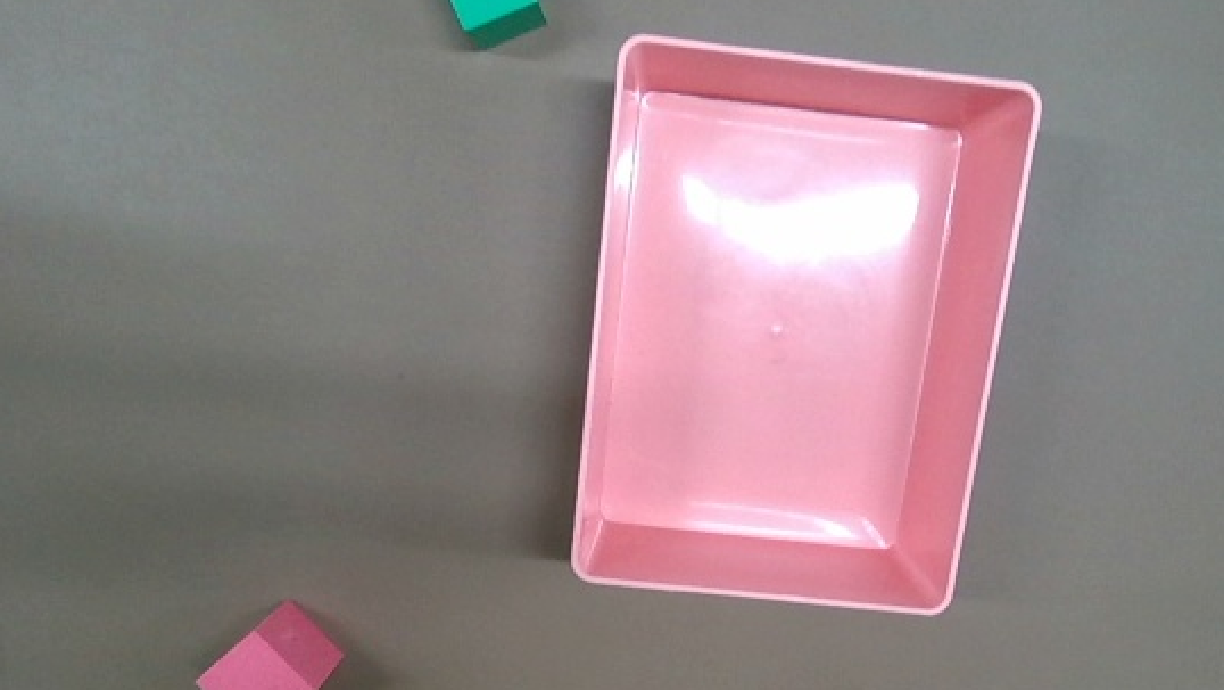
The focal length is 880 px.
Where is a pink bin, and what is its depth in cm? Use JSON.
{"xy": [813, 215], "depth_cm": 59.9}
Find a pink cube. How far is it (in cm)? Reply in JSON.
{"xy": [262, 682], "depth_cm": 60.6}
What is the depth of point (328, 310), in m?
0.610
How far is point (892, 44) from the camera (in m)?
0.578
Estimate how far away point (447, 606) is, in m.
0.658
